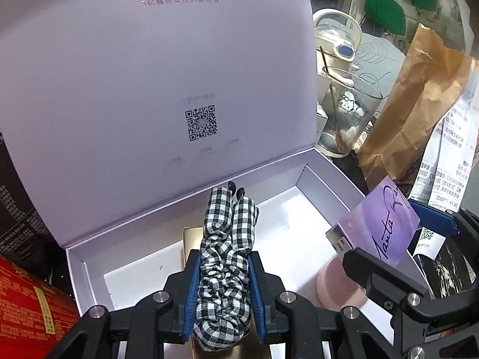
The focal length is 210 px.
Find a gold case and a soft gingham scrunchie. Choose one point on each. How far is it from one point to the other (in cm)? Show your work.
Gold case: pixel (230, 358), depth: about 9.5 cm
Soft gingham scrunchie: pixel (224, 265), depth: about 10.5 cm
Offset in the image plane: about 5.5 cm
Depth offset = 10.5 - 9.5 = 1.0 cm
Straight-line distance = sqrt(offset in the image plane^2 + depth offset^2) = sqrt(5.5^2 + 1.0^2) = 5.6 cm
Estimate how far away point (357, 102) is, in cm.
19.0
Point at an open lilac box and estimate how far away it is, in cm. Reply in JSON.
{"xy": [330, 189], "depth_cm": 18.1}
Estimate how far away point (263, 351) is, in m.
0.10
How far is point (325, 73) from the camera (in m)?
0.20
